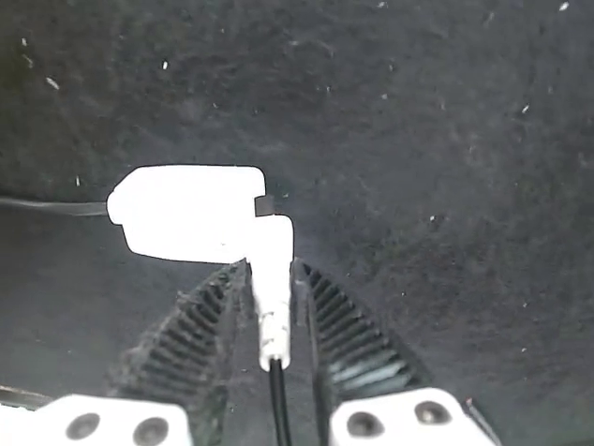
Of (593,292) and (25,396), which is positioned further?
(25,396)

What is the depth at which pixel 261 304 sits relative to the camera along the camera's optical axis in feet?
0.401

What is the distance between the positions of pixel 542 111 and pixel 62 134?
156 mm

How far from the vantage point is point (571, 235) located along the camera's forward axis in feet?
0.499

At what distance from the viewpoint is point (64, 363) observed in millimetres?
211

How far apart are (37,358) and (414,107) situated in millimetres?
210

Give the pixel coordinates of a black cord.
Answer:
[277,400]

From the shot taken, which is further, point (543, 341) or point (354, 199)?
point (543, 341)

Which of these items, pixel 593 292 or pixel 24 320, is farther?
pixel 24 320

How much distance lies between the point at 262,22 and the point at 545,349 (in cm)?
17.0

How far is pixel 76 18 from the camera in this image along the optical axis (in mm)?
125

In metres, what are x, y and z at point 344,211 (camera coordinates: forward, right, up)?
(0.154, 0.017, 0.004)

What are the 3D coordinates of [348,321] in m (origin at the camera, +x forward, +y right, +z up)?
(0.100, 0.012, -0.023)

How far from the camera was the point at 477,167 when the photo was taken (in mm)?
141

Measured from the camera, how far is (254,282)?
0.125m

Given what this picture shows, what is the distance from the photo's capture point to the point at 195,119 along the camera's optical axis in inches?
5.50

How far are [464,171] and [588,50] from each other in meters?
0.047

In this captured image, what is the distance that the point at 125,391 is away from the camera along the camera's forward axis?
0.080 meters
